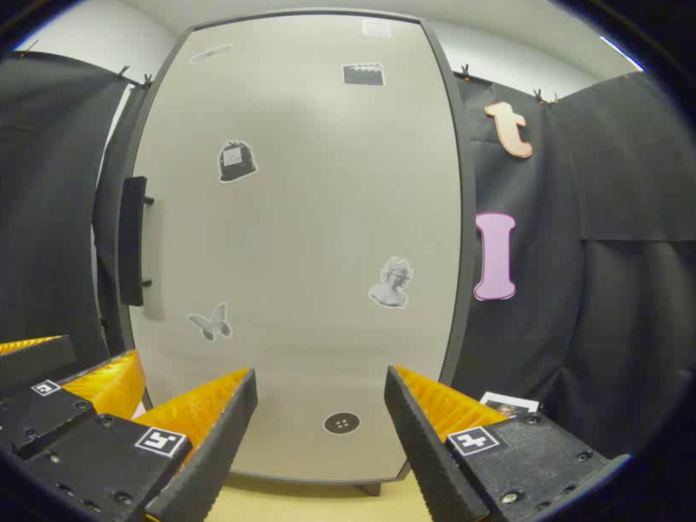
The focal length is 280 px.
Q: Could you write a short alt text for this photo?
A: Black and orange gripper fingers in front of a pale panel decorated with grey stickers.
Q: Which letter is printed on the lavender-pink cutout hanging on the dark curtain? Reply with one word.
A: I
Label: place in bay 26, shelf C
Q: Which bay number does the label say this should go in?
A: The label says it should go in bay 26.
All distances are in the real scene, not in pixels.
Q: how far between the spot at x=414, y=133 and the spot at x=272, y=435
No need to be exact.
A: about 41 cm
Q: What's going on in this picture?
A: A robot's gripper with black and orange fingers faces a pale door-like panel with a dark handle and several stickers, with dark curtains on both sides.
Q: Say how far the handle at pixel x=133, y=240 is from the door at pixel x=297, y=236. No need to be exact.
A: about 16 cm
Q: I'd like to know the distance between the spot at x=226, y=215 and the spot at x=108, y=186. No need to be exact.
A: about 73 cm
